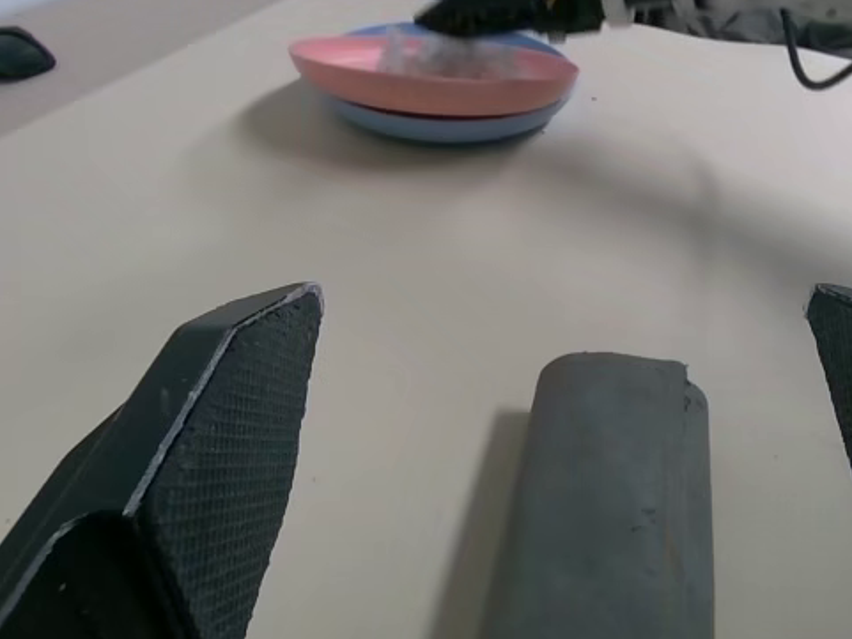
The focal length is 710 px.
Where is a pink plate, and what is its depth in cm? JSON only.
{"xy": [328, 69], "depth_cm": 42.2}
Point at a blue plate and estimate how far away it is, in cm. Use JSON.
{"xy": [415, 128], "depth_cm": 43.5}
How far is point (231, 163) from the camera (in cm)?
42.1
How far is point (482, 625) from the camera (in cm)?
18.5
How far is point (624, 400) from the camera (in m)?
0.23
